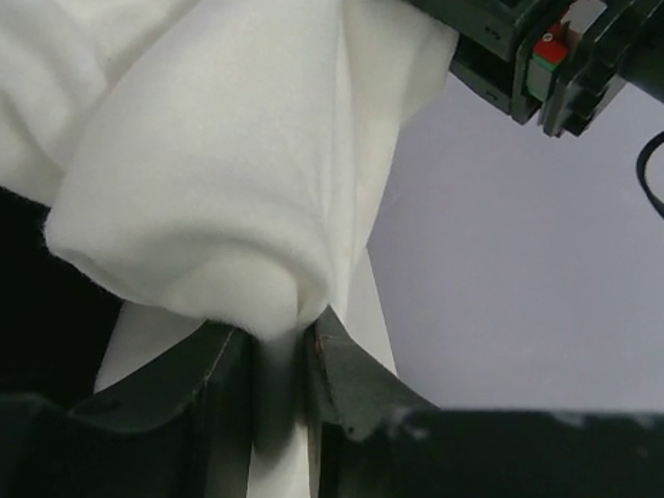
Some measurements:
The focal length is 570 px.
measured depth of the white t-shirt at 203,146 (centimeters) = 12.4
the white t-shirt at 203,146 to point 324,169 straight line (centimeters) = 3.5
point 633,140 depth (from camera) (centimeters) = 41.0
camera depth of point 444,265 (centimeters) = 53.0
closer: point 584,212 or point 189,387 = point 189,387
